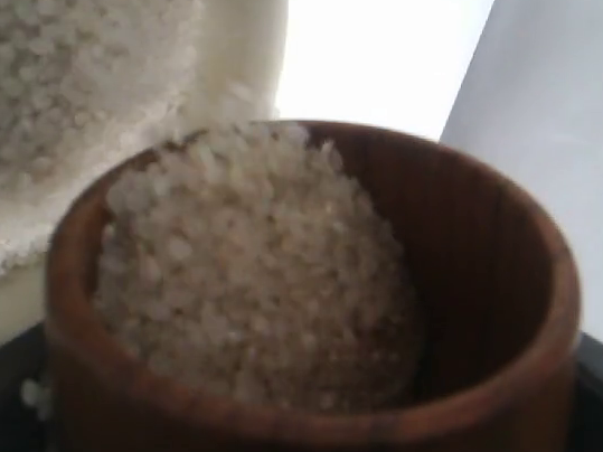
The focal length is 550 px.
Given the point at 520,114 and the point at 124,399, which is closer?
the point at 124,399

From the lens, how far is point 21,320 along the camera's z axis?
124 mm

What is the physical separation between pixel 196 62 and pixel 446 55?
11.51 inches

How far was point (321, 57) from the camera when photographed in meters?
0.259

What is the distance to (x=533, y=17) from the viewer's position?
1.453 ft

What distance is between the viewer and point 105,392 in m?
0.062

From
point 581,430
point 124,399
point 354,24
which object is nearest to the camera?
point 124,399

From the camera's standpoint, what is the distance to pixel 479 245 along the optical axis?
0.333ft

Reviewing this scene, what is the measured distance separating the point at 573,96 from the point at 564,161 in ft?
0.168

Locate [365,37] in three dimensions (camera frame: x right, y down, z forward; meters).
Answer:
(0.033, -0.098, 0.284)

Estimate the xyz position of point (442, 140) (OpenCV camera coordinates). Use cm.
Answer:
(12.9, -7.9, 50.3)

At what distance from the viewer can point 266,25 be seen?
141mm

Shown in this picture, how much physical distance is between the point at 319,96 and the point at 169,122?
14.5cm

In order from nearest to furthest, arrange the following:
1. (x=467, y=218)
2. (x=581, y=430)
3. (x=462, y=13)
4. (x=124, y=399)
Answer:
(x=124, y=399), (x=581, y=430), (x=467, y=218), (x=462, y=13)

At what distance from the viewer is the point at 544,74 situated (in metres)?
0.444

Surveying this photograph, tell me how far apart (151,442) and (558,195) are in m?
0.455

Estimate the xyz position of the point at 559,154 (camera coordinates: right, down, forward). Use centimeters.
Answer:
(20.8, -5.8, 44.7)

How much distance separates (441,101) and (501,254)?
348 millimetres

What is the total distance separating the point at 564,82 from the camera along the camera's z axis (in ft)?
1.430

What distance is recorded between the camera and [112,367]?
62 millimetres

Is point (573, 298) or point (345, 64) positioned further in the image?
point (345, 64)

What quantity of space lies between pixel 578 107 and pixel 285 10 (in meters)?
0.366
